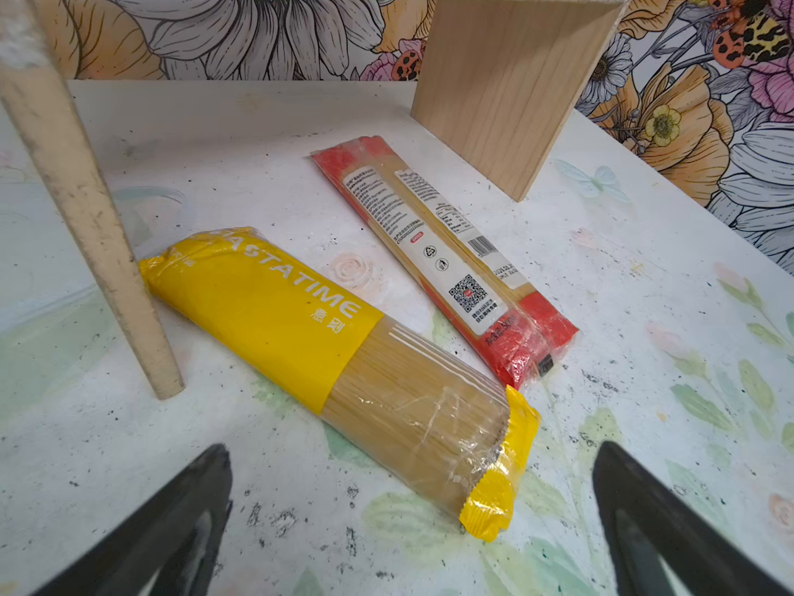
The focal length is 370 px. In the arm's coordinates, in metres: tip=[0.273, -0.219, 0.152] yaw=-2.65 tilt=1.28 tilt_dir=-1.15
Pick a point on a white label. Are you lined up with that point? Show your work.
White label: at (469, 297)
Spot straight below the gripper: (347, 568)
Error right in the image: about 0.073 m
Error up in the image: about 0.158 m
Image right, in the arm's axes = (cos(yaw), sin(yaw)) = (cos(-2.65), sin(-2.65)) = (-0.882, -0.472)
Image up, in the arm's axes = (-sin(yaw), cos(yaw)) = (0.472, -0.882)
Move = error right * image right + error up * image up = 0.073 * (-0.882, -0.472) + 0.158 * (0.472, -0.882) = (0.010, -0.174) m
Target = tip + move = (0.273, -0.219) + (0.010, -0.174) = (0.283, -0.393) m
Distance to move = sqrt(0.010^2 + (-0.174)^2) = 0.174 m
Lined up (within 0.02 m)? 0.174 >= 0.02, so no
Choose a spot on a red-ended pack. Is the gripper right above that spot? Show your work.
Red-ended pack: at (498, 311)
Spot straight below the gripper: (347, 568)
Error right in the image: about 0.096 m
Error up in the image: about 0.147 m
Image right, in the arm's axes = (cos(yaw), sin(yaw)) = (cos(-2.65), sin(-2.65)) = (-0.882, -0.472)
Image up, in the arm's axes = (-sin(yaw), cos(yaw)) = (0.472, -0.882)
Move = error right * image right + error up * image up = 0.096 * (-0.882, -0.472) + 0.147 * (0.472, -0.882) = (-0.015, -0.175) m
Target = tip + move = (0.273, -0.219) + (-0.015, -0.175) = (0.258, -0.394) m
Distance to move = sqrt((-0.015)^2 + (-0.175)^2) = 0.176 m
Lined up (within 0.02 m)? 0.176 >= 0.02, so no
